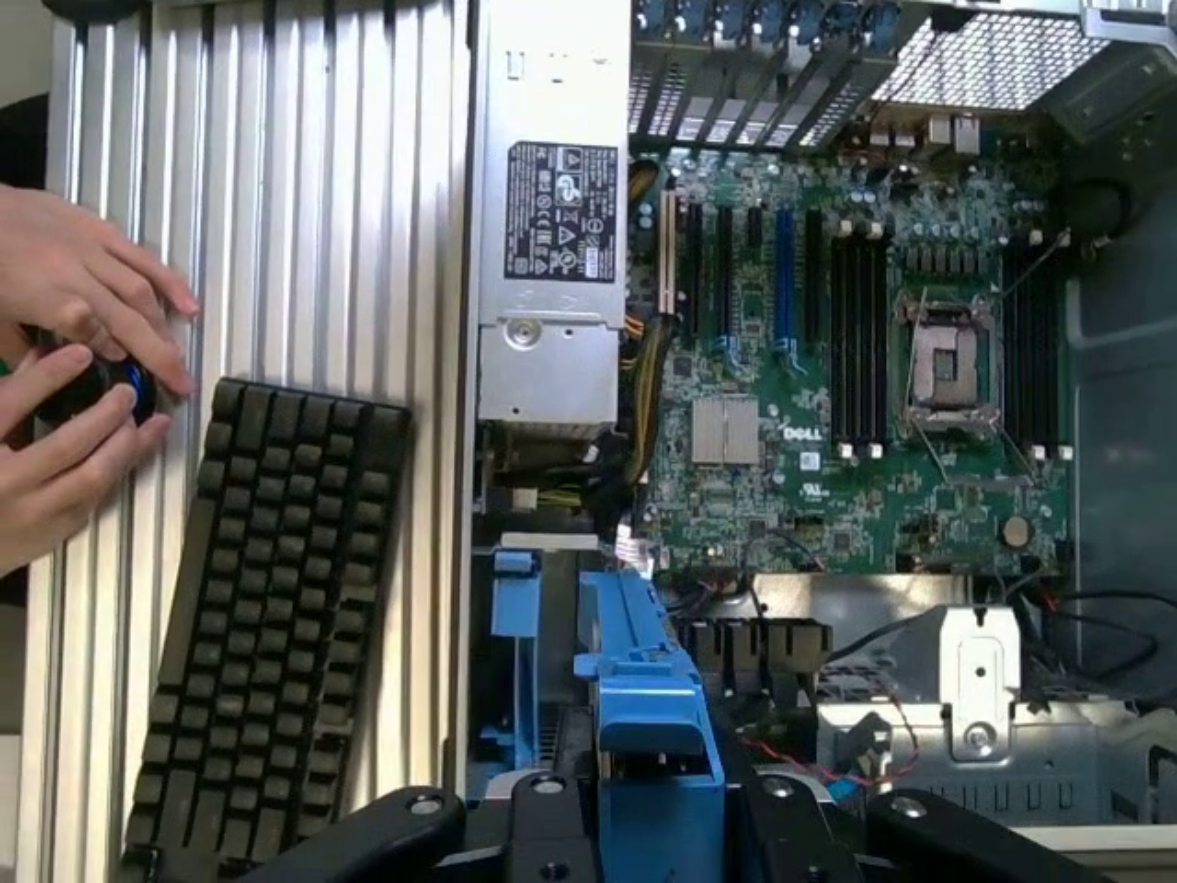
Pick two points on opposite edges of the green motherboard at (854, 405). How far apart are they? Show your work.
Actual size ≈ 28.5 cm
Edges: (854, 155), (854, 571)
Size in pixels = 571 − 155 = 416 px
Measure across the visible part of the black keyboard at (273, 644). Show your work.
Actual size ≈ 12.1 cm
Edges: (170, 624), (365, 663)
Size in pixels = √((365 − 170)² + (663 − 624)²) = 199 px
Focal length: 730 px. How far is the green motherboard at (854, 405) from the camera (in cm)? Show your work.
Distance from the camera = focal length × actual size ÷ size in pixels = 730 × 28.5 ÷ 416 = 50.0 cm
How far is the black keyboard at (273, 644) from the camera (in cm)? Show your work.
Distance from the camera = focal length × actual size ÷ size in pixels = 730 × 12.1 ÷ 199 = 44.4 cm
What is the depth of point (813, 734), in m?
0.39
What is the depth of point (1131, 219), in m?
0.46
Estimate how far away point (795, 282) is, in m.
0.49
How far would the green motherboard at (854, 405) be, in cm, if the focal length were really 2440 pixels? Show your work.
Distance from the camera = focal length × actual size ÷ size in pixels = 2440 × 28.5 ÷ 416 = 167.2 cm
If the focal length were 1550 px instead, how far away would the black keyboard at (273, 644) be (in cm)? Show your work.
Distance from the camera = focal length × actual size ÷ size in pixels = 1550 × 12.1 ÷ 199 = 94.2 cm
